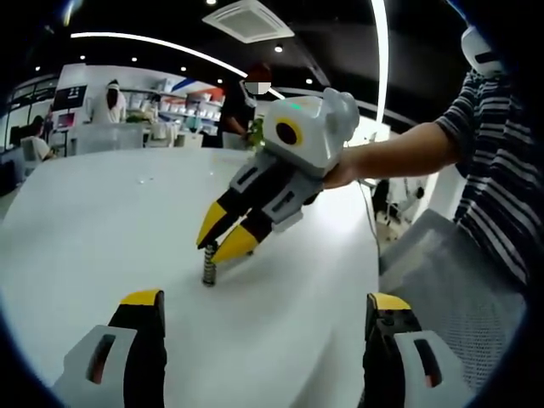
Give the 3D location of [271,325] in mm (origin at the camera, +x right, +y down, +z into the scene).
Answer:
(2, 119, 159)

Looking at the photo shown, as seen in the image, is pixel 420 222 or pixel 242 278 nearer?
pixel 242 278

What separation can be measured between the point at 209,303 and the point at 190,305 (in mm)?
21

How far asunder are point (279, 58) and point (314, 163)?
460.9cm

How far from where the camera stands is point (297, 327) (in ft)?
0.534

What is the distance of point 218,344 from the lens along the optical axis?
125 mm

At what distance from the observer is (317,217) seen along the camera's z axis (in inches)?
19.04

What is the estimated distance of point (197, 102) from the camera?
10.792 feet

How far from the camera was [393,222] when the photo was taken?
3593 mm

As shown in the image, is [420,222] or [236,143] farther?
[236,143]

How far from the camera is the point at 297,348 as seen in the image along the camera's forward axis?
13.9 cm

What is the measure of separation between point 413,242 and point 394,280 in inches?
3.62

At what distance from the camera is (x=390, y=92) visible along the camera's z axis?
2.734m

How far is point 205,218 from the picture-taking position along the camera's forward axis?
17.4 centimetres

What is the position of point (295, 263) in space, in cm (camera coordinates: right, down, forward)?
(4.0, 8.3, 27.0)

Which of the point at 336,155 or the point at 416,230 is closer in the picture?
the point at 336,155

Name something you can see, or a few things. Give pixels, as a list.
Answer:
- lit open office (128, 111)

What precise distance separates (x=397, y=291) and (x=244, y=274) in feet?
0.909
